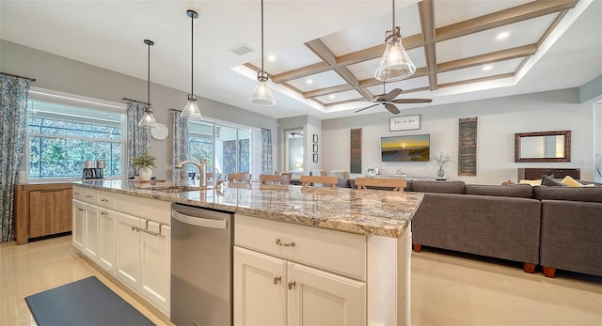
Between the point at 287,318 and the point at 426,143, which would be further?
the point at 426,143

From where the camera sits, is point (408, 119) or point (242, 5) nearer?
point (242, 5)

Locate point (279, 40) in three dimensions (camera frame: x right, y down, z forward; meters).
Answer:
(-0.28, -1.61, 3.01)

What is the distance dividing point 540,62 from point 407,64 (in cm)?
354

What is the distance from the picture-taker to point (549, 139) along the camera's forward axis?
496 centimetres

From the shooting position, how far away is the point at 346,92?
567 centimetres

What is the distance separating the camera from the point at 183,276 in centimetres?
134

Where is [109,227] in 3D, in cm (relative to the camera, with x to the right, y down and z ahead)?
(-164, 55, 195)

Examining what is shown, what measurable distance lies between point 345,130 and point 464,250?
5377 millimetres

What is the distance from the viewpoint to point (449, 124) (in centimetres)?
602

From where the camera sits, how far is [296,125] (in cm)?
732

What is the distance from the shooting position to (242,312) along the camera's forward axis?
1.11 metres

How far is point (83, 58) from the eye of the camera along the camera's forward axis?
3594 mm

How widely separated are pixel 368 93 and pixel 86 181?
5521 mm

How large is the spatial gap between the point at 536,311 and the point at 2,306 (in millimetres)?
4046

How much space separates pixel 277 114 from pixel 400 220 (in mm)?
6613

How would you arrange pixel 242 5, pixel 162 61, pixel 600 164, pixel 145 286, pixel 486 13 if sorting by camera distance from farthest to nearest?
pixel 600 164 → pixel 162 61 → pixel 486 13 → pixel 242 5 → pixel 145 286

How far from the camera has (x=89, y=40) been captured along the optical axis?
307 cm

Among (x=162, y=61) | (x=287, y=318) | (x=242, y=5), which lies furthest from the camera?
(x=162, y=61)

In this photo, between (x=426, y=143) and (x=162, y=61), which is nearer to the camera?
(x=162, y=61)

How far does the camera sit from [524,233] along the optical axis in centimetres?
230

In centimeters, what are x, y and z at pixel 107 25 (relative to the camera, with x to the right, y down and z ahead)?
(-232, -165, 274)

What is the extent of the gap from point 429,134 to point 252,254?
6.49 metres
